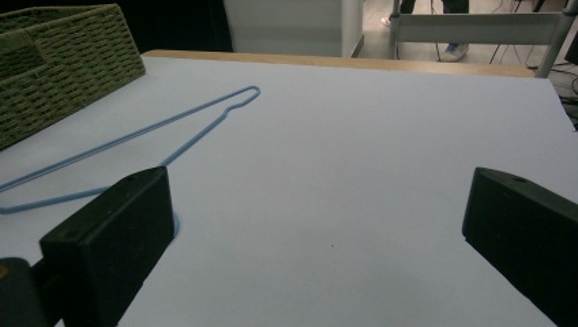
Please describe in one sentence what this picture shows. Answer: The picture shows a white tabletop with a blue hanger and part of a woven green basket on it, viewed between the two dark jaws of a gripper.
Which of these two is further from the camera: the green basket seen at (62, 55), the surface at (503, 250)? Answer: the green basket seen at (62, 55)
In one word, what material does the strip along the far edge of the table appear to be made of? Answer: Wood
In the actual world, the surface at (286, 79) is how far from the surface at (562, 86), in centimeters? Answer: roughly 181.5 centimetres
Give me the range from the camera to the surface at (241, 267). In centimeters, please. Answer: roughly 21.4 centimetres
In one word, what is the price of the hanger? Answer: Unknown
